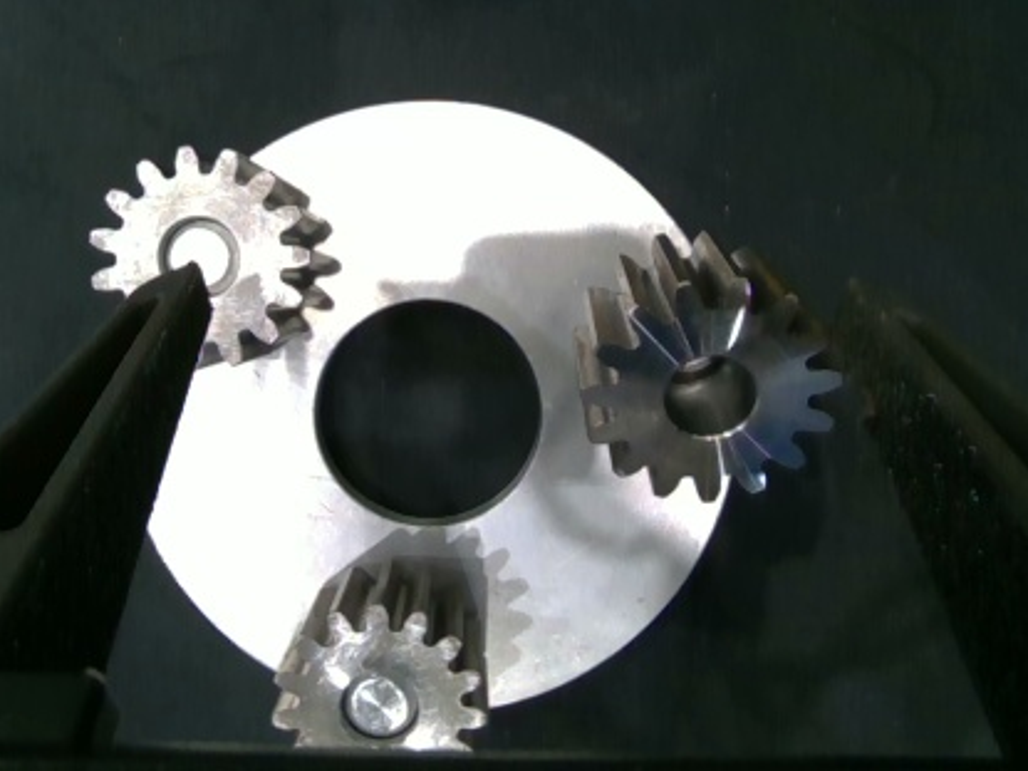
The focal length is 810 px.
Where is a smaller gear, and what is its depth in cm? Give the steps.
Pixel: (385, 670)
Opposite edges: (288, 655), (481, 655)
Size in the image = 481 - 288 = 193 px
Actual size: about 3.9 cm
Depth = focal length * actual size / size in the image = 810 * 3.9 / 193 = 16.4 cm
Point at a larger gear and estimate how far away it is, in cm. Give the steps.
Pixel: (697, 378)
Opposite edges: (588, 301), (804, 455)
Size in the image = sqrt((804 - 588)^2 + (455 - 301)^2) = 265 px
Actual size: about 4.5 cm
Depth = focal length * actual size / size in the image = 810 * 4.5 / 265 = 13.8 cm
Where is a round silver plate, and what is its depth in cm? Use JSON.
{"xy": [484, 214], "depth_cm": 17.8}
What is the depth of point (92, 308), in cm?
18.6
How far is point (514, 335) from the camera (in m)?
0.179
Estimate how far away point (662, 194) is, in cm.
18.3
